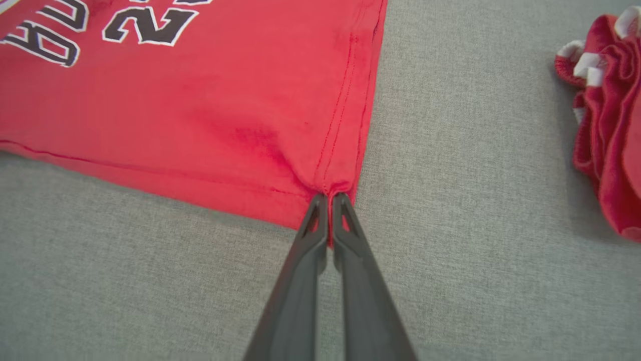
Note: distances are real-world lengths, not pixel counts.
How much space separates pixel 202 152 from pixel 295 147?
0.060m

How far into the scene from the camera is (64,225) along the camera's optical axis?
0.164 metres

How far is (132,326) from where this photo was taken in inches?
5.87

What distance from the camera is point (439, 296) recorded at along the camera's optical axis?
5.81 inches

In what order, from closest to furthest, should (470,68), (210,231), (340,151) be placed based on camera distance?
1. (340,151)
2. (210,231)
3. (470,68)

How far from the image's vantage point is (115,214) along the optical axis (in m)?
0.163

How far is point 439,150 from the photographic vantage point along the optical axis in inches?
6.73

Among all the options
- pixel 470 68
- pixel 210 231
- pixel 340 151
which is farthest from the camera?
pixel 470 68

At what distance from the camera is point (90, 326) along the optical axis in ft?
0.494

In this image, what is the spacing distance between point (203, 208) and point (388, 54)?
18.1 cm

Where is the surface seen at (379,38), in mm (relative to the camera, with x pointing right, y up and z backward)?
(43, 101, -176)

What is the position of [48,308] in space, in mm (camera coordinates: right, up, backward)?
(-182, -87, -154)

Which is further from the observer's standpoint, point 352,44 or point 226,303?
point 352,44

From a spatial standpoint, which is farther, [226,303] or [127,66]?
[127,66]

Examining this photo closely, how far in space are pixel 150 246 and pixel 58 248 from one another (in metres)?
0.070

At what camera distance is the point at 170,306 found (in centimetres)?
15.0

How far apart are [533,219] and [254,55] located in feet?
0.718

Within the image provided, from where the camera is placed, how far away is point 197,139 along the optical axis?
15.4 centimetres

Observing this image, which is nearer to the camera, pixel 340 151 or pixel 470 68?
pixel 340 151

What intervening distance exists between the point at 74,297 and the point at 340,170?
0.633 ft

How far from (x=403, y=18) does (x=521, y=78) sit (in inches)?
4.24

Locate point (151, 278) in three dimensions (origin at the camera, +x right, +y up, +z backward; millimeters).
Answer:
(-107, -63, -154)

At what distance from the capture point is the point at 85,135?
0.165 metres
